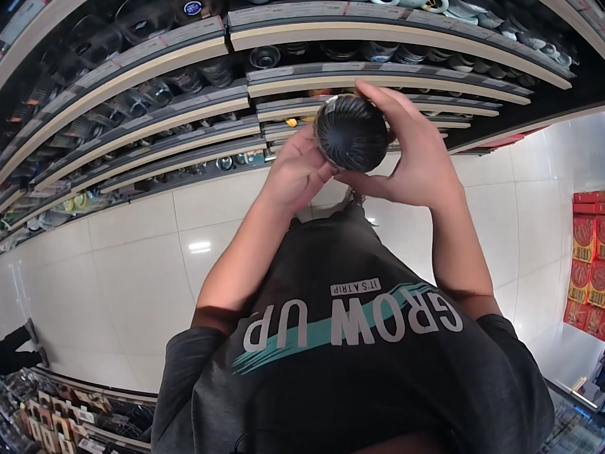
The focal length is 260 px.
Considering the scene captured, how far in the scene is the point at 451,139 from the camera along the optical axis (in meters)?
1.06

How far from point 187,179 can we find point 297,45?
100.0cm

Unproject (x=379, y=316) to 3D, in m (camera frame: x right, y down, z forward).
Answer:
(0.074, 0.088, 0.230)

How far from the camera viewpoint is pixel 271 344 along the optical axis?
20.3 cm

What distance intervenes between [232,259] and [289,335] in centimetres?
17.6

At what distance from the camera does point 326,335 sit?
21.1 cm

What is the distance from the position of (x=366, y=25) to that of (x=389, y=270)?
0.36m

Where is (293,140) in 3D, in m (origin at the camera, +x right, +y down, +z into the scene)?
(-0.012, -0.108, 0.308)

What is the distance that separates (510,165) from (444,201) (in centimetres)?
188.1

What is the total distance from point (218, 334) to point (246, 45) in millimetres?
418

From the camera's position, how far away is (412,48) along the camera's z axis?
0.42 metres

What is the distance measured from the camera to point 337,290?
268 millimetres

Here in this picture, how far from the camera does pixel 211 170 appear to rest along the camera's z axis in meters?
1.22

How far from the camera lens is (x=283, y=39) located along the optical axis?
32.4cm

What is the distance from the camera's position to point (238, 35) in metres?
0.29

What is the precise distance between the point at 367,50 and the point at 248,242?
1.532 feet

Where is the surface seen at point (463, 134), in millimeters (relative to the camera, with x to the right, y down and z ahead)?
(753, -449, 972)

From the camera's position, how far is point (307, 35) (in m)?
0.32
